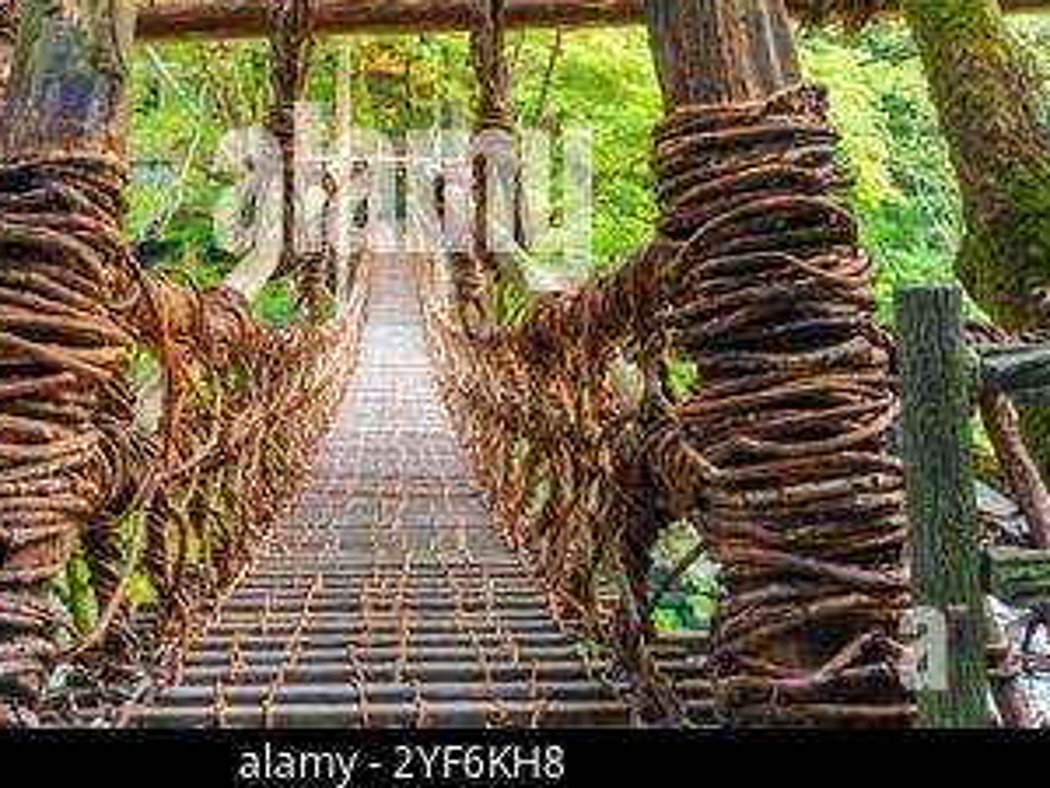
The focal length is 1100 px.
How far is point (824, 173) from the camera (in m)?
2.763
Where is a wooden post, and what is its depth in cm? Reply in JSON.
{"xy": [943, 502], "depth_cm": 238.6}
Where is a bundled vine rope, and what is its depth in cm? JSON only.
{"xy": [782, 411], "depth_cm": 262.0}
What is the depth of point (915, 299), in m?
2.465
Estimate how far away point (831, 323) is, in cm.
266.1
